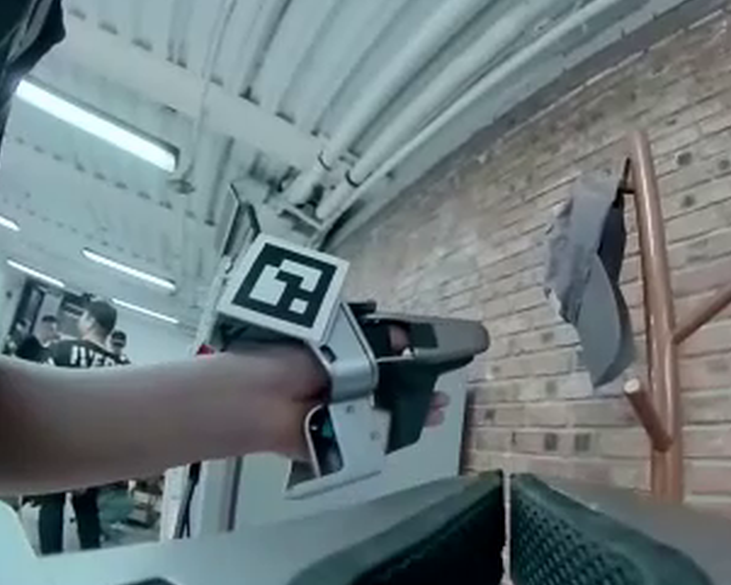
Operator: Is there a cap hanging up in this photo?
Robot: Yes, a grey cap is hanging on the rack.
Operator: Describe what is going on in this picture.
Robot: A person's arm reaches across an indoor room, holding a hand-held gripper with a square black-and-white marker on it. On the right, a grey cap hangs on a coat rack in front of a brick wall. Several people are in the background on the left, under long ceiling lights.
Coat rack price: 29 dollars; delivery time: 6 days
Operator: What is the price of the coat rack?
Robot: 29 dollars
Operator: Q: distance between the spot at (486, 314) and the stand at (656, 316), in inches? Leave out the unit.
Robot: 27.2
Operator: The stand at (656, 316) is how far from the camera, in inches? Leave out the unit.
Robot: 11.4
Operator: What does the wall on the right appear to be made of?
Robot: It appears to be made of brick.
